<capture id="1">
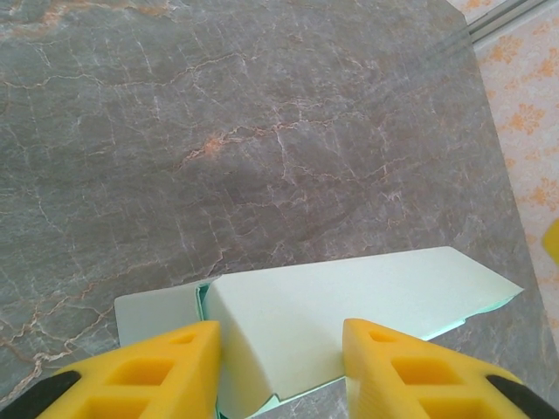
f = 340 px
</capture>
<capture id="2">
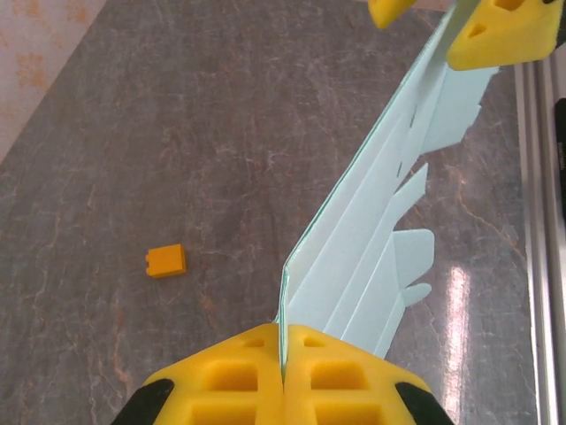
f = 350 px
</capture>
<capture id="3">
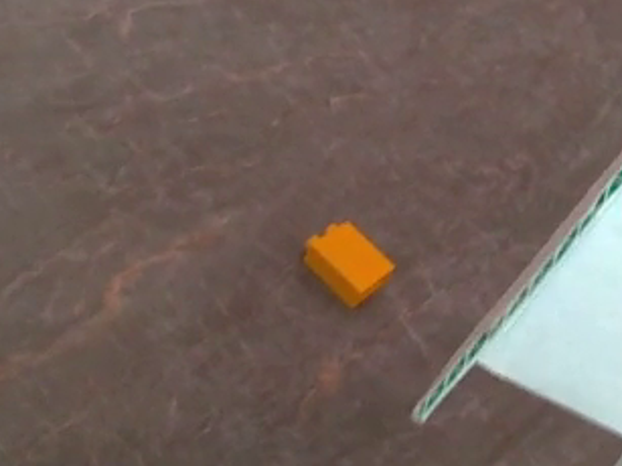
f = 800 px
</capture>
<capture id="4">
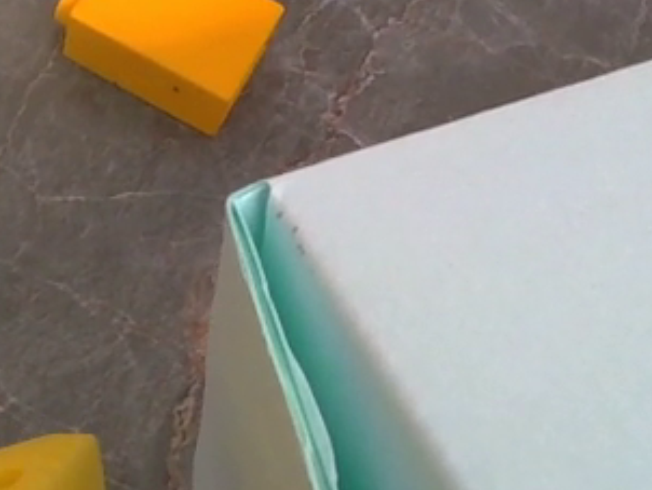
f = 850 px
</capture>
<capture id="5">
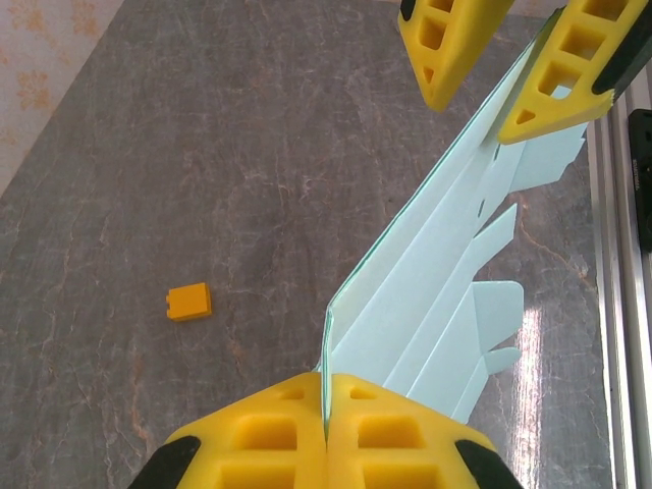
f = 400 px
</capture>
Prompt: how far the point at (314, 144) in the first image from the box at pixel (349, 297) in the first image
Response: 0.201 m.

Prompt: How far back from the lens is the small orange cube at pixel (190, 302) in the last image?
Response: 0.411 m.

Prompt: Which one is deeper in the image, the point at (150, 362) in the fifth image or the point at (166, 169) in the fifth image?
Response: The point at (166, 169) in the fifth image.

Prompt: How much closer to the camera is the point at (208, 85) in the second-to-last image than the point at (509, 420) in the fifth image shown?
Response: 0.191 m.

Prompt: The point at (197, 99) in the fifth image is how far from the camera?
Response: 0.548 m.

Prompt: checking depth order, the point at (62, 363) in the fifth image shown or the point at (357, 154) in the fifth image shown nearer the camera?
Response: The point at (62, 363) in the fifth image shown.

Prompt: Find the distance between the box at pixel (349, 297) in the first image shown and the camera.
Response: 0.118 m.

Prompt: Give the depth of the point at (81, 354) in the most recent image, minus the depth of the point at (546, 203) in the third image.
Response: -0.142 m.

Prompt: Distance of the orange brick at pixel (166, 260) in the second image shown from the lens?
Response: 0.404 m.

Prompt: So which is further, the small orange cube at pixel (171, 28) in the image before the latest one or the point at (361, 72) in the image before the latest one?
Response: The point at (361, 72) in the image before the latest one.

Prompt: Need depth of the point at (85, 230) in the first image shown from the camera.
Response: 0.176 m.

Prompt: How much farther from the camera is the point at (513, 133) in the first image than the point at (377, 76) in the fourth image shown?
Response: 0.411 m.

